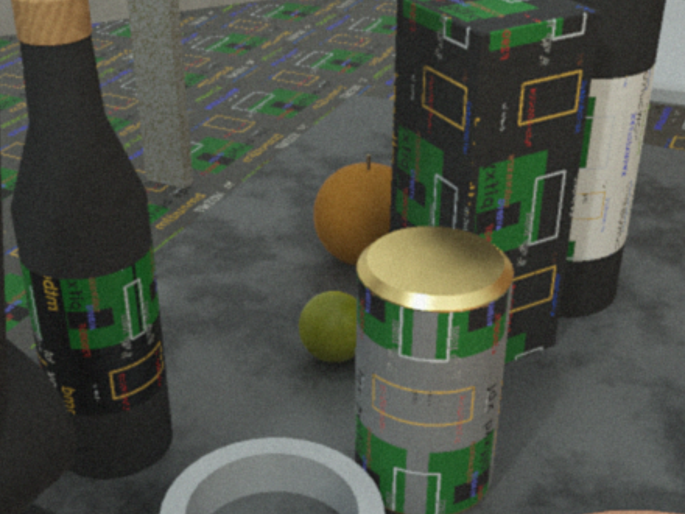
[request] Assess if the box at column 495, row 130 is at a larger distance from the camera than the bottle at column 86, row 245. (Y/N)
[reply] Y.
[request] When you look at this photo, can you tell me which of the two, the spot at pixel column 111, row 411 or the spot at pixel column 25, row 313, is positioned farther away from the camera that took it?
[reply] The spot at pixel column 25, row 313.
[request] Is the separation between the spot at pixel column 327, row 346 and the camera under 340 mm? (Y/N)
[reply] N.
